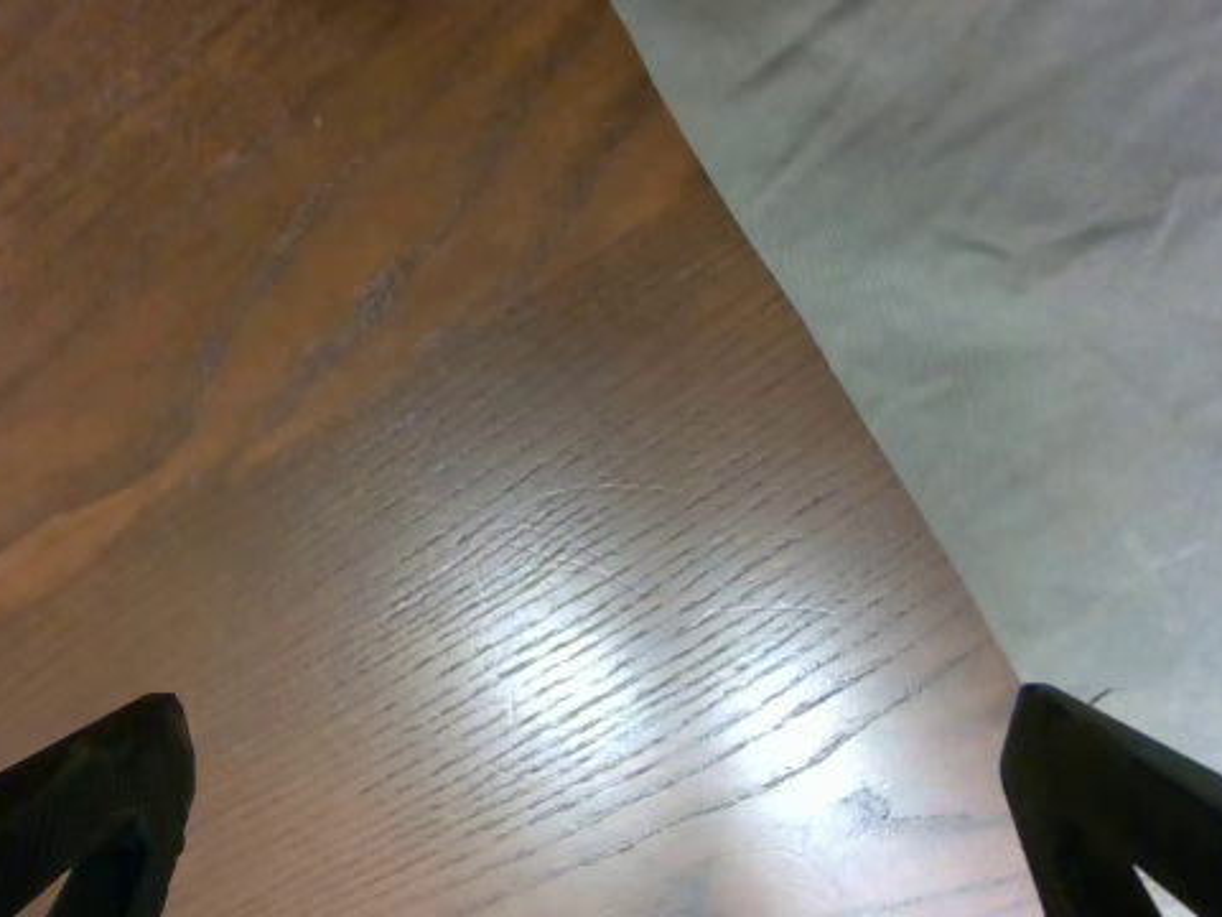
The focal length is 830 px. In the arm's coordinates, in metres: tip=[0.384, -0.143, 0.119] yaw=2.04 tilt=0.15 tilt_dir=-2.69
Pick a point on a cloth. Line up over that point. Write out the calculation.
Cloth: pixel (1070, 192)
Where the gripper would land: (592, 453)
Error right in the image ≈ 0.113 m
Error up in the image ≈ 0.066 m
Image right, in the arm's axes = (cos(yaw), sin(yaw)) = (cos(2.04), sin(2.04)) = (-0.452, 0.892)
Image up, in the arm's axes = (-sin(yaw), cos(yaw)) = (-0.892, -0.452)
Move = error right * image right + error up * image up = 0.113 * (-0.452, 0.892) + 0.066 * (-0.892, -0.452) = (-0.110, 0.071) m
Goal = tip + move = (0.384, -0.143) + (-0.110, 0.071) = (0.274, -0.072) m
Distance to move = sqrt((-0.110)^2 + 0.071^2) = 0.131 m
Already lined up (within 0.02 m)? 0.131 >= 0.02, so no
